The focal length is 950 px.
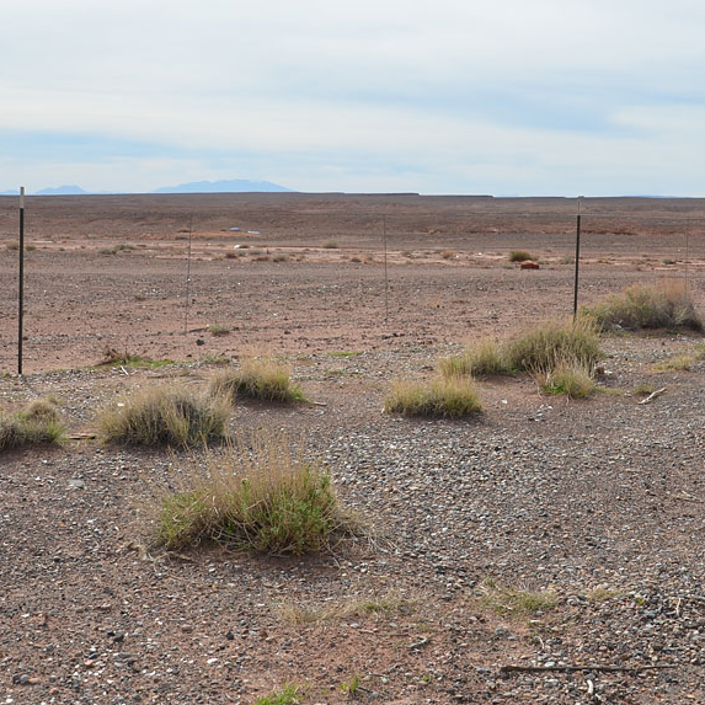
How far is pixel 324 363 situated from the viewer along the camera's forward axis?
14097 mm

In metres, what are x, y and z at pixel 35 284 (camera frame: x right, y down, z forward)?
(-8.45, -1.80, 25.47)

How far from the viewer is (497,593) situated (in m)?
5.82

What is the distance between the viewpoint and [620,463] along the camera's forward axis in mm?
8677

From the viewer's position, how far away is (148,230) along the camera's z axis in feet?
217

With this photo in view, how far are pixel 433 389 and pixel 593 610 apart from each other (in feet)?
17.2

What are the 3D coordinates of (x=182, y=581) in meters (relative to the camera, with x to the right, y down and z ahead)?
(-1.07, 1.44, 6.01)

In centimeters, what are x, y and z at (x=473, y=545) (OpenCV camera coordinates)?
(84, 135, 666)

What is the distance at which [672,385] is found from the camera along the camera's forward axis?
40.1ft

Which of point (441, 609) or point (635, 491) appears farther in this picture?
point (635, 491)

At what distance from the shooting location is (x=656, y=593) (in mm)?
5768

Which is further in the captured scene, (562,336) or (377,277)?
(377,277)

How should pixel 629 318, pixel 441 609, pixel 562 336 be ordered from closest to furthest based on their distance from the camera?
pixel 441 609 → pixel 562 336 → pixel 629 318

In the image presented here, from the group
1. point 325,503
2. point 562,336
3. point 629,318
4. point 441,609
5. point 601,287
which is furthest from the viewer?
point 601,287

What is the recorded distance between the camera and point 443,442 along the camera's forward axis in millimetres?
9373

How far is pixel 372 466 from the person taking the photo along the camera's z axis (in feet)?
27.7

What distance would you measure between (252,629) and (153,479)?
9.54ft

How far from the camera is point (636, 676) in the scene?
16.0 feet

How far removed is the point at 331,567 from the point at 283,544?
15.8 inches

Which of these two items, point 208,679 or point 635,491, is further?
point 635,491

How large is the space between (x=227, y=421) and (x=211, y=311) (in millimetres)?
11848

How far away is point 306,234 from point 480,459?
182 ft

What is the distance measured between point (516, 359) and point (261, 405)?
406 cm
